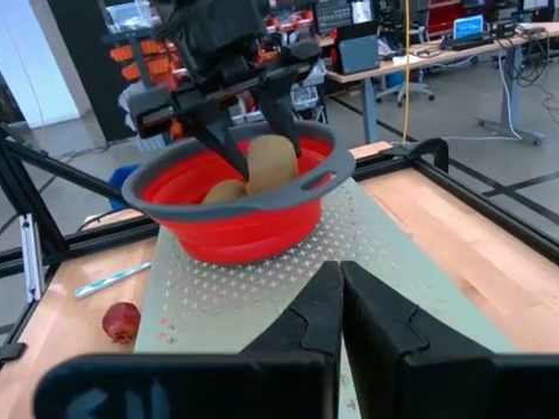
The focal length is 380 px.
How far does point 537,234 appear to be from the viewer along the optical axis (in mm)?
493

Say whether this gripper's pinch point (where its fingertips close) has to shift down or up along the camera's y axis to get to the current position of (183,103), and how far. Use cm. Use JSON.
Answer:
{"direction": "up", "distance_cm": 10.9}

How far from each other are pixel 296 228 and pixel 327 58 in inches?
88.48

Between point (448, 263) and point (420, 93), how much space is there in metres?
4.365

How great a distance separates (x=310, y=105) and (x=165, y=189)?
2009mm

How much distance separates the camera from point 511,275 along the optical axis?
1.494ft

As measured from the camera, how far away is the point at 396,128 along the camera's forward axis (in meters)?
3.488

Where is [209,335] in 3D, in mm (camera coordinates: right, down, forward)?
(-48, 88, 263)

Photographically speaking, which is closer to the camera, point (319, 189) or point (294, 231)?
point (319, 189)

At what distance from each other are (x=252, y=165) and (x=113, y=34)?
8.372ft

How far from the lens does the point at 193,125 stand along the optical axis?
0.334 metres

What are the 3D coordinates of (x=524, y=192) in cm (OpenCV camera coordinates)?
(146.6, -10.1, 214.7)

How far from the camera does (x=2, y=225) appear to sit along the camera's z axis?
10.297ft

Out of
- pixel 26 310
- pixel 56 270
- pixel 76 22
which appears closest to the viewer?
pixel 26 310

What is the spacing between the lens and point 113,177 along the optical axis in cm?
255.2

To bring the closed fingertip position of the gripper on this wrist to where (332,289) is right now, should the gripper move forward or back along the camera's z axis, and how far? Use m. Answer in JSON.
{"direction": "back", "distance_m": 0.025}

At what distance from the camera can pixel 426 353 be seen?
0.182 feet

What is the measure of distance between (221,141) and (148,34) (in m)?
2.379

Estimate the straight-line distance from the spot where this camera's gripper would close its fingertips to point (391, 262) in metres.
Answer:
0.196

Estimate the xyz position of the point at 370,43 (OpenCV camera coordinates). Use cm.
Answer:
(53.9, -97.4, 217.3)

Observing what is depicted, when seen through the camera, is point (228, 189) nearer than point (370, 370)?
No

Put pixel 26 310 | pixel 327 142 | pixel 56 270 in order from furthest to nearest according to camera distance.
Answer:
pixel 56 270, pixel 26 310, pixel 327 142

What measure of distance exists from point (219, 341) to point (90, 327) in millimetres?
371

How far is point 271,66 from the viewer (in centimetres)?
36.0

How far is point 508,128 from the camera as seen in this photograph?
9.398 ft

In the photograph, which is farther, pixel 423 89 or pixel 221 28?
pixel 423 89

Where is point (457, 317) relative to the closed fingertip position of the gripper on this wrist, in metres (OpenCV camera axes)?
(0.096, 0.049, 0.122)
